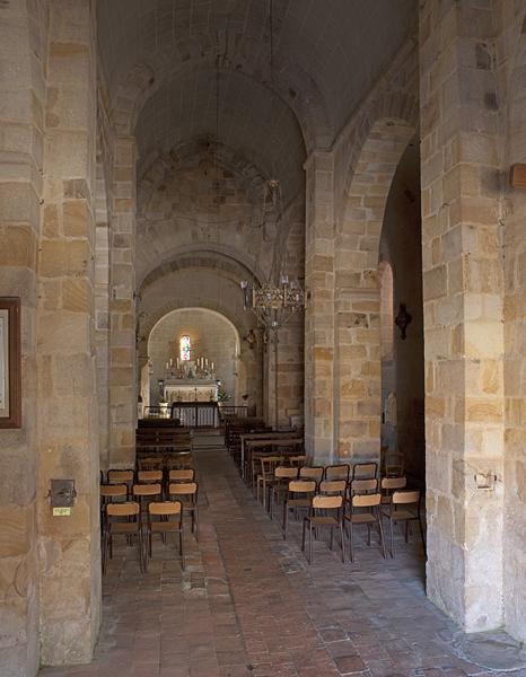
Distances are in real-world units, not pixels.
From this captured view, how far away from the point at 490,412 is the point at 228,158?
13008 mm

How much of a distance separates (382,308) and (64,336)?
1147 cm

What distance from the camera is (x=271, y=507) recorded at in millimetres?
9078

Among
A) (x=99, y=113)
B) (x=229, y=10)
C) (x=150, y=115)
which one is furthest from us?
(x=150, y=115)

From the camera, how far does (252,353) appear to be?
2212cm

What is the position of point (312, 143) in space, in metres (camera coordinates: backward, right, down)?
(-10.64, 0.90, -3.58)

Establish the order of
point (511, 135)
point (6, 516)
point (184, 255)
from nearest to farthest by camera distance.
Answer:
point (6, 516), point (511, 135), point (184, 255)

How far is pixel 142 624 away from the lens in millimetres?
4898

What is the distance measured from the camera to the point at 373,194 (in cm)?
968

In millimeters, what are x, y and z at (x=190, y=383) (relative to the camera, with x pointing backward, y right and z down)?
(-24672, -3100, 1899)

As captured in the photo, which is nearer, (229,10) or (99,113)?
(99,113)

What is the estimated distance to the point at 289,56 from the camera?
1042 cm

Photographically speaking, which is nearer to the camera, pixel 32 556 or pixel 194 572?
pixel 32 556

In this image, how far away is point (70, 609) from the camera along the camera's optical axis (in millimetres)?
4312

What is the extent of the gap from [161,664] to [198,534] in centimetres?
331

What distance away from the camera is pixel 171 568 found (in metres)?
6.32

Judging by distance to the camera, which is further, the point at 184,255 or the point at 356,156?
the point at 184,255

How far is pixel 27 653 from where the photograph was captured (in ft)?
12.6

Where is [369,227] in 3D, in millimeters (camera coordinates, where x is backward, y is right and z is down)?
(-10000, 1841, -1919)

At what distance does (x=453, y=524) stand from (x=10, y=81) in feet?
16.0

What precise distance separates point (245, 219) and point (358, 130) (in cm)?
794

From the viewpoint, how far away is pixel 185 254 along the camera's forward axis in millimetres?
19250

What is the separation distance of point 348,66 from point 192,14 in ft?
9.43
